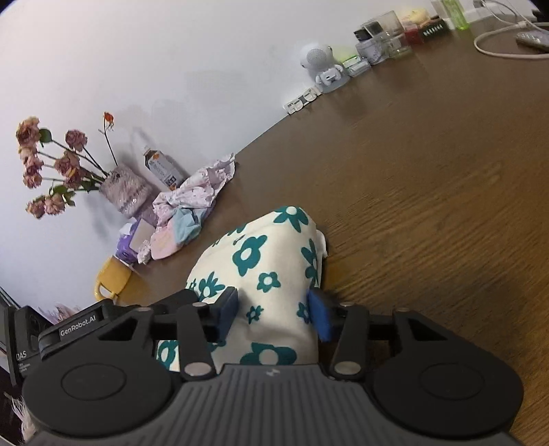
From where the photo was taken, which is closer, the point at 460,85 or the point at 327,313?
the point at 327,313

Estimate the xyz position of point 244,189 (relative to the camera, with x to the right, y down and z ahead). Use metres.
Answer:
(-0.052, -0.076, 0.451)

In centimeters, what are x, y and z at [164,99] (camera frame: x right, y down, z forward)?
(-31.6, -38.3, 62.5)

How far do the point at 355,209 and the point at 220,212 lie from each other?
290 mm

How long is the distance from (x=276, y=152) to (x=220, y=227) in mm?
189

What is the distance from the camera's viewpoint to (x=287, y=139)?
494 millimetres

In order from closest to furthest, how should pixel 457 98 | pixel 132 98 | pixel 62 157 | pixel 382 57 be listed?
pixel 457 98 → pixel 382 57 → pixel 62 157 → pixel 132 98

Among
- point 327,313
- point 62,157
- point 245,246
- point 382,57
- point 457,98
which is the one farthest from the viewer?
point 62,157

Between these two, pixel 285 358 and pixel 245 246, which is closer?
pixel 285 358

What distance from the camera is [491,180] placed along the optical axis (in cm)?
13.5

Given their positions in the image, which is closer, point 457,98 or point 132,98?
point 457,98

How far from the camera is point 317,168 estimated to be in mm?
323

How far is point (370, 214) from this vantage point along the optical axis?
20.5 centimetres

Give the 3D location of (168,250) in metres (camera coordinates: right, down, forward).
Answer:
(-0.205, 0.036, 0.475)

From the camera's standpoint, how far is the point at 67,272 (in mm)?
1126

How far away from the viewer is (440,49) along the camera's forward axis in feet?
1.090

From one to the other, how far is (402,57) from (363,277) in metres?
0.532

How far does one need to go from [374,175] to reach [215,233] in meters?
0.264

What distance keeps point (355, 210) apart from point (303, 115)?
408mm

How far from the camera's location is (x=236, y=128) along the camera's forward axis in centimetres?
68.9

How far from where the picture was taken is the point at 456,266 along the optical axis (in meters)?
0.125

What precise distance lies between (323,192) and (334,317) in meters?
0.199

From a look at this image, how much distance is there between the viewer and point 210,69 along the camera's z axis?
57.9 centimetres
